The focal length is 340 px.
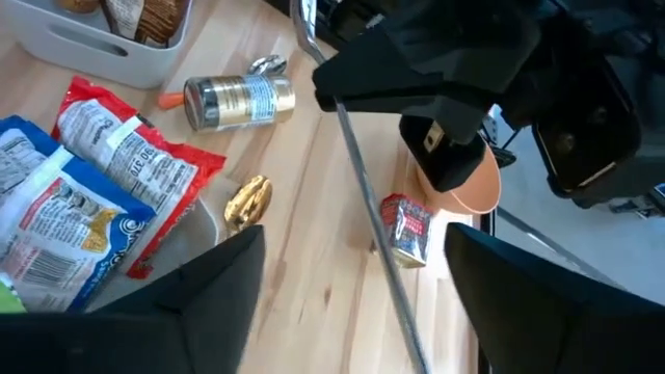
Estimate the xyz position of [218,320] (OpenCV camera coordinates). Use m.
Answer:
(-0.024, 0.029, 0.073)

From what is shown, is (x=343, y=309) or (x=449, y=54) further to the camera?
(x=343, y=309)

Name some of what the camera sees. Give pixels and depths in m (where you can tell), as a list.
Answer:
- orange cup (469,182)
- thin shiny metal rod (365,187)
- spice tin (239,99): 0.355 m

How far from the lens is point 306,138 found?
45.6 cm

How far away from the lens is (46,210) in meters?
0.208

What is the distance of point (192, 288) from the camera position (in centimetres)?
6.6

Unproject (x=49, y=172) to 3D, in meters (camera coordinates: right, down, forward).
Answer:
(-0.176, -0.007, 0.210)

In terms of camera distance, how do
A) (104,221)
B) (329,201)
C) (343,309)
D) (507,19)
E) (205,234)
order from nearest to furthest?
(507,19)
(104,221)
(205,234)
(343,309)
(329,201)

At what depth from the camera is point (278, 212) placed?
40.3 centimetres

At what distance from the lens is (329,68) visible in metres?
0.138

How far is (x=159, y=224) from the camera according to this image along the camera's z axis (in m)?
0.265

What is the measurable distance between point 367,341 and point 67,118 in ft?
1.229

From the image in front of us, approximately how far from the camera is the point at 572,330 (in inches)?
2.50

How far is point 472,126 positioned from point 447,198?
342 millimetres

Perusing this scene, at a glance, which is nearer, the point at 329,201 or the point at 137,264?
the point at 137,264

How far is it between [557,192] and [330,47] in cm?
45.8

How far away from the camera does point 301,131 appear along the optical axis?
1.498 ft

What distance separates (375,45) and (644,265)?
4.117 meters
